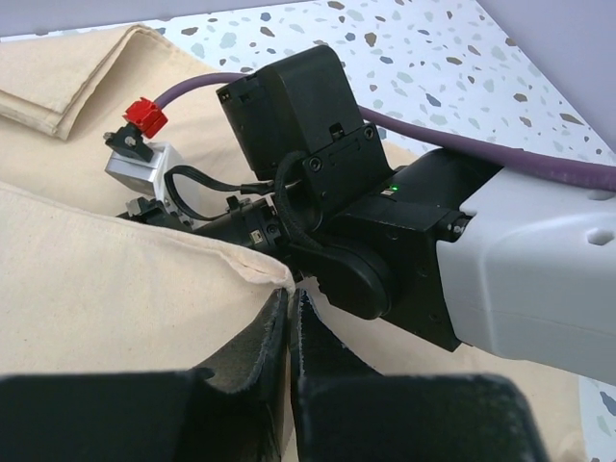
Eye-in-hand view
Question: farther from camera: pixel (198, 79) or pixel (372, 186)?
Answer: Pixel (198, 79).

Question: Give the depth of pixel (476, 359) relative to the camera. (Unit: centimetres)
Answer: 29.1 cm.

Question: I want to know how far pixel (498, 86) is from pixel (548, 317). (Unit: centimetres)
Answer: 43.3 cm.

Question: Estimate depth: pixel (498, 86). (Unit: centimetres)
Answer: 45.3 cm.

